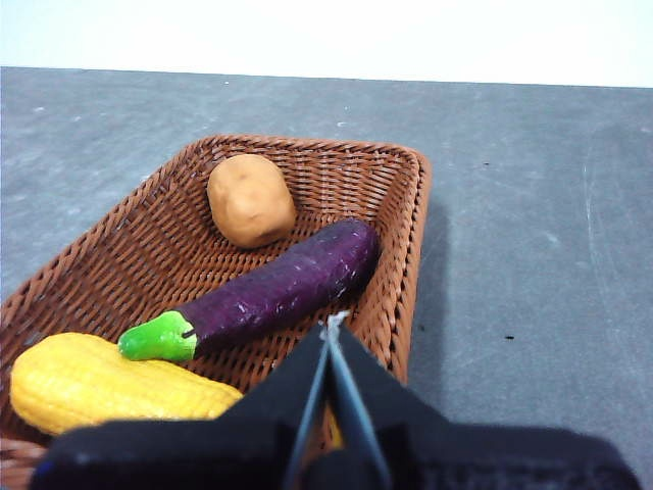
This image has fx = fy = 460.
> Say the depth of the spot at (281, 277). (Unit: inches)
9.9 in.
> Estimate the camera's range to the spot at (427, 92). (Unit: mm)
658 mm.
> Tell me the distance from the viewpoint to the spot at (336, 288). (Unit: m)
0.269 m.
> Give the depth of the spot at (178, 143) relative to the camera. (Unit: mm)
527 mm.
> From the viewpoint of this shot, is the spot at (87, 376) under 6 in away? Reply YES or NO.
NO.
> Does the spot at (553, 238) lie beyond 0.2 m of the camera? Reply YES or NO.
YES.
